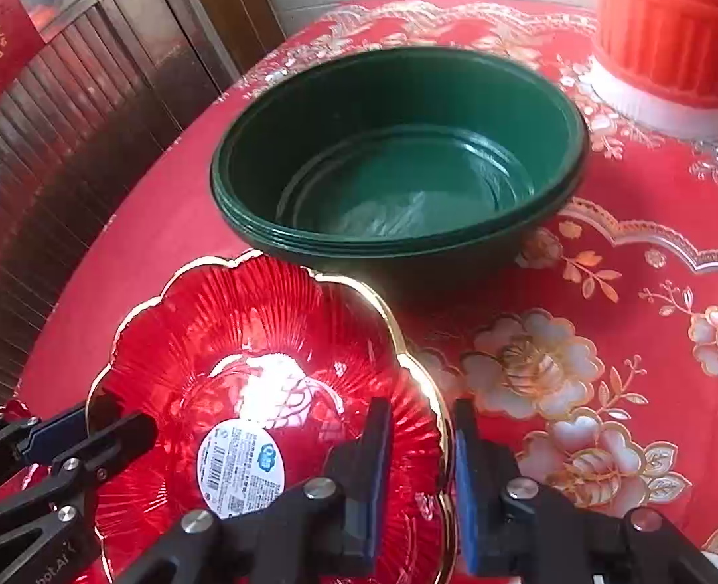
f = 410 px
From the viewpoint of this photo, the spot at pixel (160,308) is 16.3cm away.
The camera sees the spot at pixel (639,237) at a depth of 18.0cm.
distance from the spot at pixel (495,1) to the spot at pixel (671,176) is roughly 31.8cm
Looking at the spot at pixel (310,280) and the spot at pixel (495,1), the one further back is the spot at pixel (495,1).
